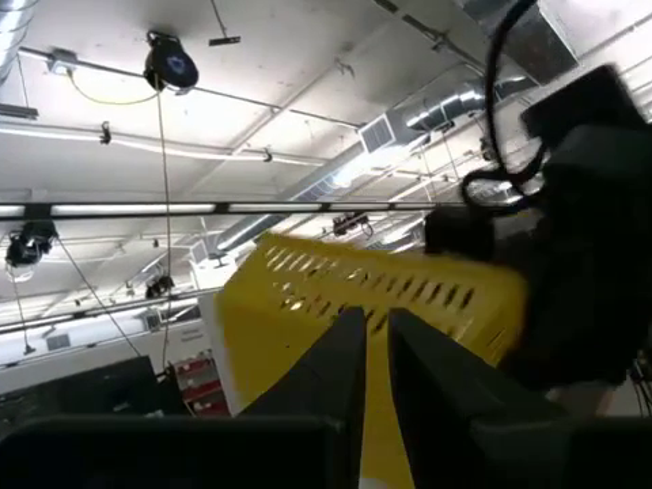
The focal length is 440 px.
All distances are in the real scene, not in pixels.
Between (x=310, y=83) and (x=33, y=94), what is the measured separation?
5.699 feet

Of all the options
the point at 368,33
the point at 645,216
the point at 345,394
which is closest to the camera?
the point at 345,394

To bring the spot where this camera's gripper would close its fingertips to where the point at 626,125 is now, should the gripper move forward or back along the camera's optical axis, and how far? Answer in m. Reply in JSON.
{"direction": "forward", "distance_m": 0.085}

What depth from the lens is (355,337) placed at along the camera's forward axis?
3.31 inches

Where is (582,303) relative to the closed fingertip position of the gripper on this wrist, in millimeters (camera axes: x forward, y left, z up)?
(77, -98, -6)

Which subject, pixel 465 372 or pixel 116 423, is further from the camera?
pixel 465 372

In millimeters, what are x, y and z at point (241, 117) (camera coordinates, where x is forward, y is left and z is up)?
(3339, 638, 959)

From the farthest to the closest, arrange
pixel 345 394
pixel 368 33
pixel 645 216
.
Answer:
pixel 368 33 → pixel 645 216 → pixel 345 394

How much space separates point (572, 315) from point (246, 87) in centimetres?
313.2

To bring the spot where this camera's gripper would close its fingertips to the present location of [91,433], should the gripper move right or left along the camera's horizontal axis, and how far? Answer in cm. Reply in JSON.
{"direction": "left", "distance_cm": 3.1}

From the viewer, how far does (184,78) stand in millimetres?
2524

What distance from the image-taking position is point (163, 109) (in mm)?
2981

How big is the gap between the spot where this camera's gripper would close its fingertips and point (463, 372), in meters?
0.041

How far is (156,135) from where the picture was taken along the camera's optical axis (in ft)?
10.537

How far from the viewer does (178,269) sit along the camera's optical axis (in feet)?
16.807

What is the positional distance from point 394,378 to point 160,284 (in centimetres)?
535.7

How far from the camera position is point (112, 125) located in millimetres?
2947

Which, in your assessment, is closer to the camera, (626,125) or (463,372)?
(463,372)

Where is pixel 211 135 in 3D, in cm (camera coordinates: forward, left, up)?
(343.7, 88.8, 84.9)

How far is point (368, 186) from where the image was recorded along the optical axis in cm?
498.8

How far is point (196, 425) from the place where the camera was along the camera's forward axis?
0.112ft

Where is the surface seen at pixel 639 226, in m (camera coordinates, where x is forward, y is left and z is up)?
(0.184, -0.134, 0.008)

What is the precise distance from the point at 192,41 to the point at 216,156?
122.5 centimetres

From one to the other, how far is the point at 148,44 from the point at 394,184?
3.157 metres

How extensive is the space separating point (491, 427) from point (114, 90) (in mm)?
3098

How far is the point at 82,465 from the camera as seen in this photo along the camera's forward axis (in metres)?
0.035

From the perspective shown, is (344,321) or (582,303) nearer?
(344,321)
